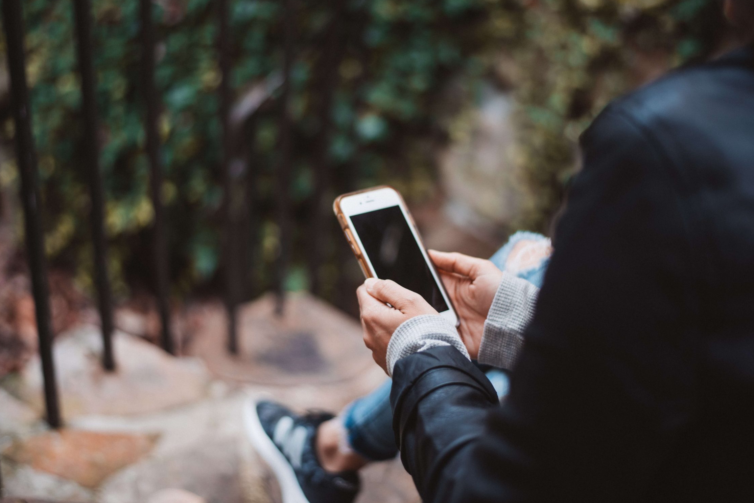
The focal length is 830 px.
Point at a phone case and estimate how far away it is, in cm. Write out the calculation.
Position in the image: (353, 239)
Opposite edges: (334, 199), (453, 306)
Size in pixels = sqrt((453 - 334)^2 + (306 - 199)^2) = 160 px
Physical size ≈ 13.2 cm
Distance = focal length * physical size / size in pixels = 830 * 13.2 / 160 = 68.5 cm
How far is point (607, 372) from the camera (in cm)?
46.4
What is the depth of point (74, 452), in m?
0.910
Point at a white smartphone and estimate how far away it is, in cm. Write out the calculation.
Position in the image: (391, 243)
Opposite edges: (348, 193), (457, 323)
Size in pixels = sqrt((457 - 348)^2 + (323 - 193)^2) = 170 px
Physical size ≈ 14.3 cm
Distance = focal length * physical size / size in pixels = 830 * 14.3 / 170 = 69.8 cm
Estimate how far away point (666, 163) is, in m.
0.453
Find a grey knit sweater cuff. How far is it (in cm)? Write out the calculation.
Position in the image: (507, 322)
Opposite edges: (493, 365), (521, 279)
Size in pixels = sqrt((521 - 493)^2 + (365 - 279)^2) = 90 px
Physical size ≈ 7.2 cm
Distance = focal length * physical size / size in pixels = 830 * 7.2 / 90 = 66.4 cm
